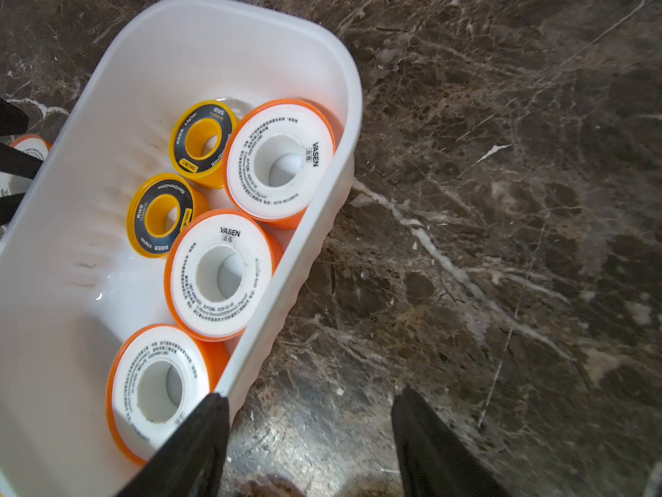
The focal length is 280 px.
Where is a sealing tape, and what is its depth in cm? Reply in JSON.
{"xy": [166, 370], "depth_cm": 17.2}
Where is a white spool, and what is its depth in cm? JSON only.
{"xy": [282, 147], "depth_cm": 17.3}
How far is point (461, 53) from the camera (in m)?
0.175
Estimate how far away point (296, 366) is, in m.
0.168
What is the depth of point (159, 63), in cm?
18.0
